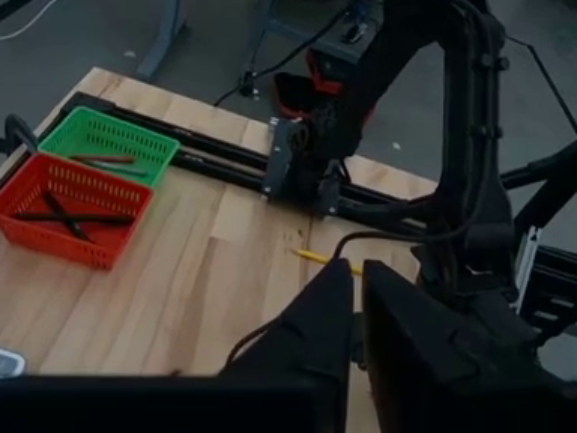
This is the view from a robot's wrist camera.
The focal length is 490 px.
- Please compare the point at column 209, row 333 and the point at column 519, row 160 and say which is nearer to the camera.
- The point at column 209, row 333.
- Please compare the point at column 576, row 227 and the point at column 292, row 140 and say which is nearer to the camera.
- The point at column 292, row 140.
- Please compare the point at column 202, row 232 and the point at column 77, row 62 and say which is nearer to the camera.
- The point at column 202, row 232.
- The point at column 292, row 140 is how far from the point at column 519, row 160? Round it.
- 9 ft.
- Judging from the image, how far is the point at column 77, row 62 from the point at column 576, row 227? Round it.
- 9 ft.
